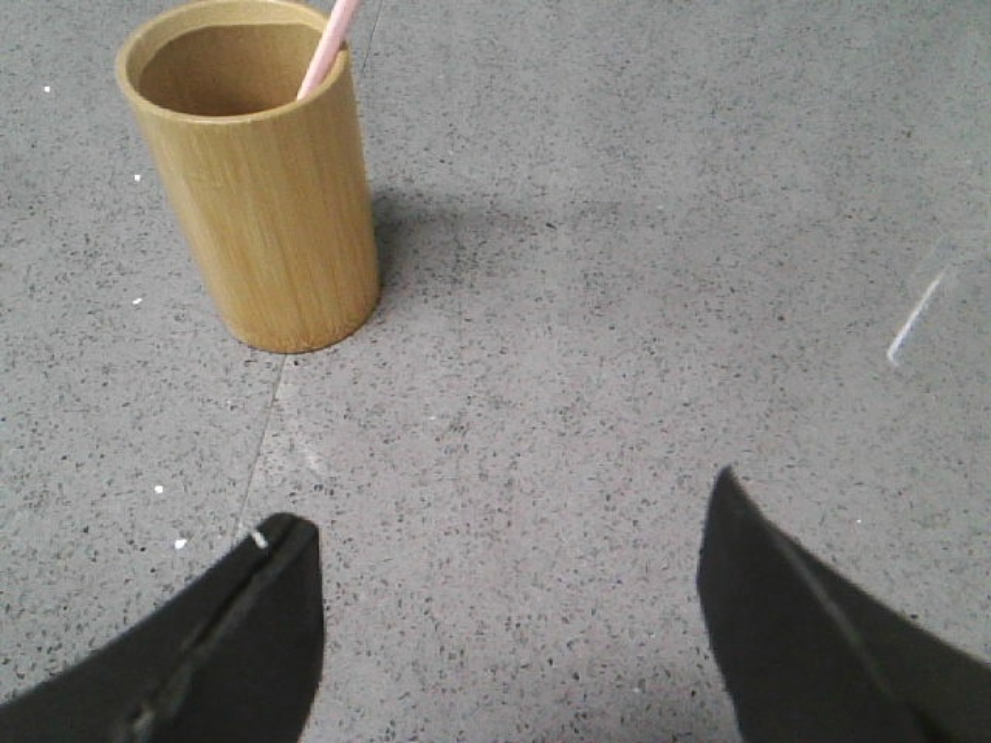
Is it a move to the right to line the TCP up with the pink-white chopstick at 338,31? No
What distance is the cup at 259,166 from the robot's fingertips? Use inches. 7.9 inches
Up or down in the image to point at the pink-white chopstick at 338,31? Up
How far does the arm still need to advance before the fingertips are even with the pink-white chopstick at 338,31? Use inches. 7.8 inches
